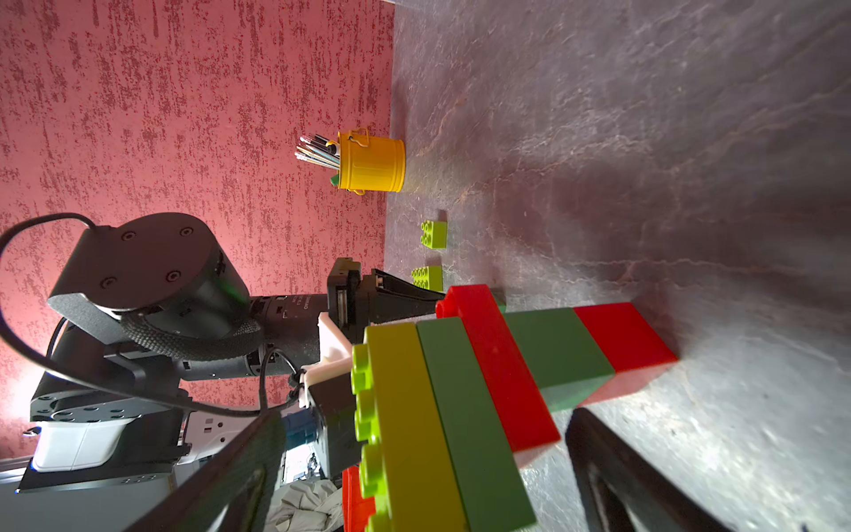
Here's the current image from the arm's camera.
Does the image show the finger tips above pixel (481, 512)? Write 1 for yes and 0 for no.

1

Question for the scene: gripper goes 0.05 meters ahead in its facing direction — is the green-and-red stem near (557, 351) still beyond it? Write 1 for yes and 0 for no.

0

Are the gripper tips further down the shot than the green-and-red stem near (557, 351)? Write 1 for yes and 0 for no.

1

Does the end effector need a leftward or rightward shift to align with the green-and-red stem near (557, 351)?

right

